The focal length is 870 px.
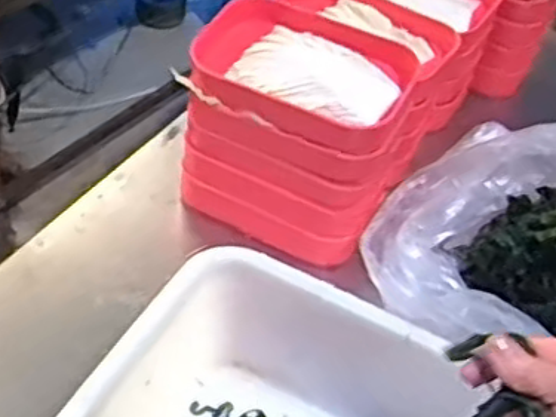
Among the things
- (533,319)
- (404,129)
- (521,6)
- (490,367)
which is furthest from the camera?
(521,6)

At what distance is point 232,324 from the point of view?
2.264 feet

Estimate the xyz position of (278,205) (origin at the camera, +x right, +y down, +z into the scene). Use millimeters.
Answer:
(-2, -3, 795)

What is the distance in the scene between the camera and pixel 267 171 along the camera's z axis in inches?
30.46

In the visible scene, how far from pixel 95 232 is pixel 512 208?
1.261 feet

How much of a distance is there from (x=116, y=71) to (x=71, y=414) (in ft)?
5.287

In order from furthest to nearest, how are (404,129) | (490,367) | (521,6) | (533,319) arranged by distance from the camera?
(521,6) > (404,129) > (533,319) > (490,367)

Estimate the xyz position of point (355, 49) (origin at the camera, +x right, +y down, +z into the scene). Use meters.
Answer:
(0.066, -0.141, 0.777)

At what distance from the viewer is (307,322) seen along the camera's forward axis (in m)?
0.660

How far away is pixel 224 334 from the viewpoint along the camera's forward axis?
27.39 inches

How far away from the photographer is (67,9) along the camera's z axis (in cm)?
227.9

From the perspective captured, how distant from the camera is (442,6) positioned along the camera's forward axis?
0.926 metres

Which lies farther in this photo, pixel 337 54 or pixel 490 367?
pixel 337 54

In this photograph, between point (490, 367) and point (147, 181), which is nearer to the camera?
point (490, 367)

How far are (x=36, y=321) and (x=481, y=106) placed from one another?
0.583m

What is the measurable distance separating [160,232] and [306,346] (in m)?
0.219

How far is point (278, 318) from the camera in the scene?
67.1 centimetres

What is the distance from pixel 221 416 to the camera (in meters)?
0.677

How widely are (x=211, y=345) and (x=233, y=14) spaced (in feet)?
0.952

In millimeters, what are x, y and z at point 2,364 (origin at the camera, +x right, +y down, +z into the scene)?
(-225, 127, 691)

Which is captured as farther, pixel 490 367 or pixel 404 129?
pixel 404 129

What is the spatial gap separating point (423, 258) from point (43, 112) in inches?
54.21

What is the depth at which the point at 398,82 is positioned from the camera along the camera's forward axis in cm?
75.9
